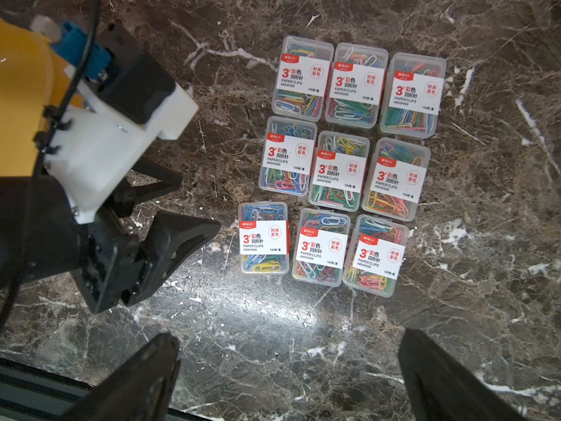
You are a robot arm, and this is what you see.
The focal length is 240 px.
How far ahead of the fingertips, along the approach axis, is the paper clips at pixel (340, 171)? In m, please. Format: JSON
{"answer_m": 0.161}

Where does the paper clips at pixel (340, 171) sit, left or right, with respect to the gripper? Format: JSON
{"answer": "right"}

